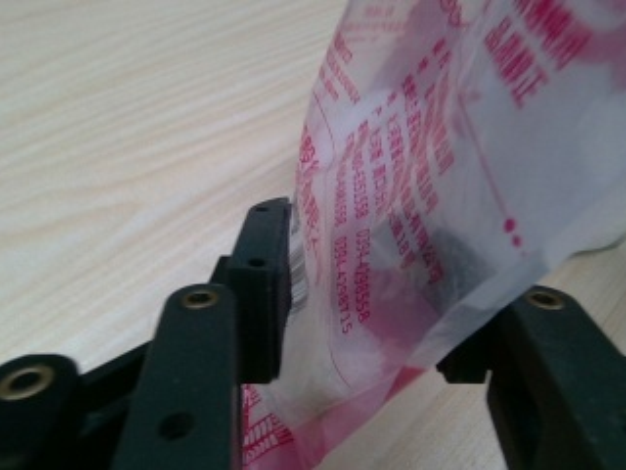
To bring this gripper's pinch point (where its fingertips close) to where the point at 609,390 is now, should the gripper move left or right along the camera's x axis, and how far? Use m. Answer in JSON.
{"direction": "right", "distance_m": 0.027}

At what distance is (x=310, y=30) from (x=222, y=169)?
147mm

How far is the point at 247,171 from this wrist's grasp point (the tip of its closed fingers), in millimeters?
99

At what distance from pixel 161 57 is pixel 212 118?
0.064 meters

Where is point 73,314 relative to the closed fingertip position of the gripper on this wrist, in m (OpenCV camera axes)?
(-0.092, 0.019, 0.031)

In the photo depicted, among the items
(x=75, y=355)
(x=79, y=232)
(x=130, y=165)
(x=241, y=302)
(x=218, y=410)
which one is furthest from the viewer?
(x=130, y=165)

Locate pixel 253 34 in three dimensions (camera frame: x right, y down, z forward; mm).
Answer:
(-38, -130, 274)

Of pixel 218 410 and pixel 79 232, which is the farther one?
pixel 79 232

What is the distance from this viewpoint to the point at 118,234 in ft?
0.546

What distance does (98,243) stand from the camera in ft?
0.535

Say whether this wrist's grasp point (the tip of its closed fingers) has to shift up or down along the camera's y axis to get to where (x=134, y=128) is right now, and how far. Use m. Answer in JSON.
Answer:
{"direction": "up", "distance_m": 0.059}

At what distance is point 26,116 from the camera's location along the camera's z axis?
0.203 m

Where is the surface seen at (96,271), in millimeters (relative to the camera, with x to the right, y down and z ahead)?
(-79, 13, 155)

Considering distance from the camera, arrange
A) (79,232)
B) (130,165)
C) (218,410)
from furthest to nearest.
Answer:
(130,165)
(79,232)
(218,410)

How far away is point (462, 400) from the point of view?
13.9 cm

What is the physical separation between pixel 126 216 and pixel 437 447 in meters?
0.142

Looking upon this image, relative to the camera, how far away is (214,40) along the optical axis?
264mm

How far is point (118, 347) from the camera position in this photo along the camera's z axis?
139 millimetres

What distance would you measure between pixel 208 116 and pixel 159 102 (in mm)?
28

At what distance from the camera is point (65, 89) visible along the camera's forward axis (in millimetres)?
220

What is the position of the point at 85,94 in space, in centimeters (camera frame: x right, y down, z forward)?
(-11.6, -7.2, 21.8)

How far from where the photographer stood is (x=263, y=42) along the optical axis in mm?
269

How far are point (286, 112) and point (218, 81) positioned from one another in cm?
4.6

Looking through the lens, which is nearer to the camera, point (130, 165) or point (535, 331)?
point (535, 331)

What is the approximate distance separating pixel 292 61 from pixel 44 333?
0.645 feet

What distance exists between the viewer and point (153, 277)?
15.7 centimetres

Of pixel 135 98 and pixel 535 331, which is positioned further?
pixel 135 98
